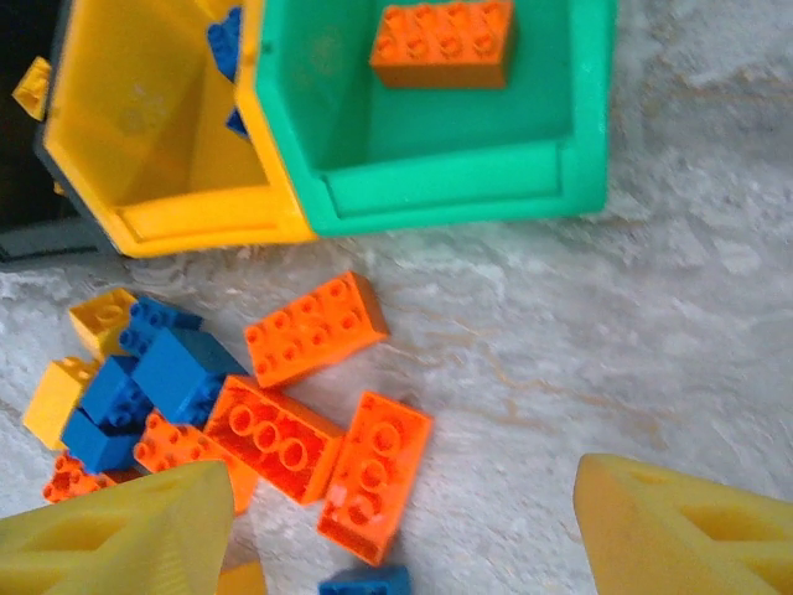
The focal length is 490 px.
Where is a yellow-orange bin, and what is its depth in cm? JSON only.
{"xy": [139, 136], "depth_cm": 26.1}
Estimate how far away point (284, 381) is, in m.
0.22
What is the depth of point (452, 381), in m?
0.21
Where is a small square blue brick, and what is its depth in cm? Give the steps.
Location: (103, 451)
Edge pixels: (63, 432), (133, 460)
Size in pixels = sqrt((133 - 63)^2 + (460 - 432)^2) = 75 px
Physical size ≈ 3.9 cm
Distance = focal length * physical size / size in pixels = 490 * 3.9 / 75 = 25.5 cm
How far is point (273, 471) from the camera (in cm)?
21.4
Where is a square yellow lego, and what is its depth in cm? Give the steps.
Location: (67, 377)
Edge pixels: (41, 439), (75, 357)
Size in pixels = sqrt((75 - 41)^2 + (439 - 357)^2) = 89 px
Physical size ≈ 4.6 cm
Distance = focal length * physical size / size in pixels = 490 * 4.6 / 89 = 25.3 cm
